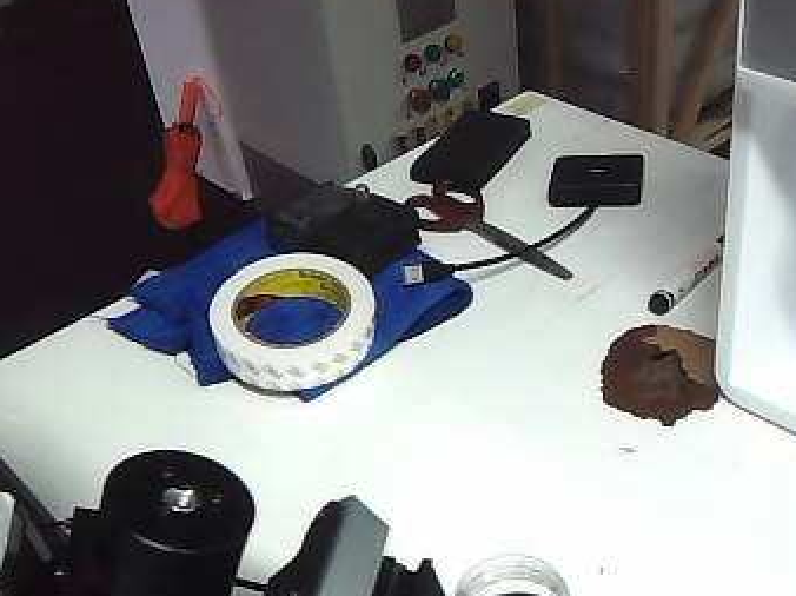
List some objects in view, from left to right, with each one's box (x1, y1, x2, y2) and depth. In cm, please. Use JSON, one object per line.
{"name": "blue cloth", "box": [108, 221, 473, 386], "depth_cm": 80.2}
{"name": "red umbrella", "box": [148, 78, 205, 229], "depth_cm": 238.5}
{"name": "white tape roll", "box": [210, 252, 374, 391], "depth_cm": 70.8}
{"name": "scissors", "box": [405, 181, 572, 280], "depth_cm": 88.7}
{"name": "black marker", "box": [648, 236, 723, 316], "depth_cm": 75.4}

